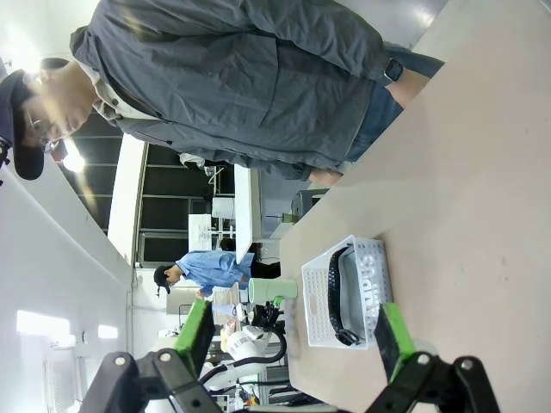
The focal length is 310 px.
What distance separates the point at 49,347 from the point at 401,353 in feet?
9.862

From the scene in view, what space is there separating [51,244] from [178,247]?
9.901ft

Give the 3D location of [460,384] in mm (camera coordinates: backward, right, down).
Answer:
(-78, 60, 56)

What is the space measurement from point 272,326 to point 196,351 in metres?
1.058

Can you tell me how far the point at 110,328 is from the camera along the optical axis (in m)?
3.753

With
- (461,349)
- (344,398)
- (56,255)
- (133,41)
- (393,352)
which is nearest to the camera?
(393,352)

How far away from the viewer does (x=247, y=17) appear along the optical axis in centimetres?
45.4

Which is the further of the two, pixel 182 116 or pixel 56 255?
pixel 56 255

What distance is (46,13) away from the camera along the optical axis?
254.5 centimetres

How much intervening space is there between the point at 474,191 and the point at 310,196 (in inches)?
69.73

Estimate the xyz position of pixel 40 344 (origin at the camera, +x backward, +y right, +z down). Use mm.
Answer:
(-1873, -1939, 1084)

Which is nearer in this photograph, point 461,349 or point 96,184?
point 461,349

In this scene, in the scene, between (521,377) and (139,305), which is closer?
(521,377)

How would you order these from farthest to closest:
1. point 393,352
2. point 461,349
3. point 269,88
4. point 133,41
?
point 269,88 > point 133,41 > point 461,349 > point 393,352

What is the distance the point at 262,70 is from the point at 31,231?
2.496 m

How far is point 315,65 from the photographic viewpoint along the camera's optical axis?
57.1 centimetres

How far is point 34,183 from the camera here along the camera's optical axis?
6.624 ft

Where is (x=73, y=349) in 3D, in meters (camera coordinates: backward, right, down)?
(-2.492, -2.062, 1.396)

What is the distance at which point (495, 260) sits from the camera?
32.5cm

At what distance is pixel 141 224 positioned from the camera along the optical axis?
17.246ft

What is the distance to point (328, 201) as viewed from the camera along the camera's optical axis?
82.9 centimetres

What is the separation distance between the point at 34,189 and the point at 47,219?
0.381 metres

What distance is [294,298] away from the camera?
1055 mm
